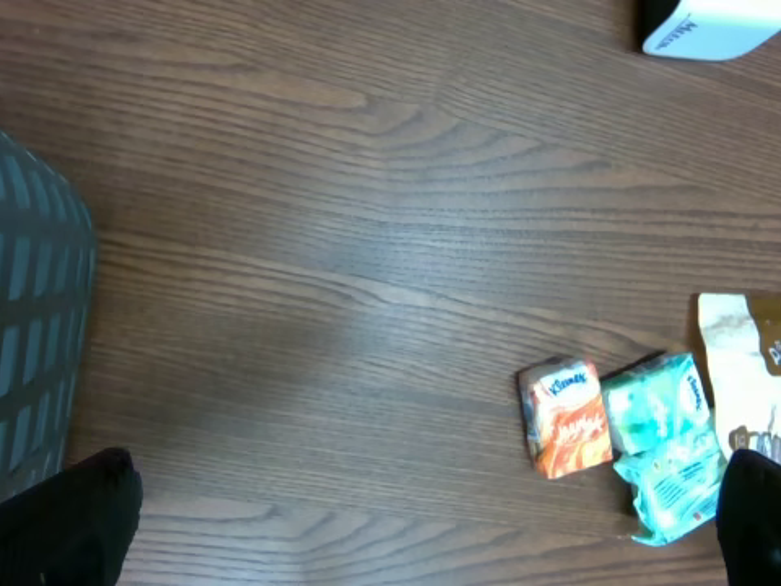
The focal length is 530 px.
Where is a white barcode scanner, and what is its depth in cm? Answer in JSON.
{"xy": [693, 30], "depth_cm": 36.6}
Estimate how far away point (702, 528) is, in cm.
42.5
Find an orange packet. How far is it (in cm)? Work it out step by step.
Pixel: (563, 409)
Opposite edges: (553, 362), (575, 471)
Apparent size = √((575 - 553)² + (471 - 362)²) = 111 px
Actual size ≈ 7.8 cm
Distance from the camera = focal length · actual size / apparent size = 530 · 7.8 / 111 = 37.2 cm
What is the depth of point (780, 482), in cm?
7.9
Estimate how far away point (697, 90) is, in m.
0.41
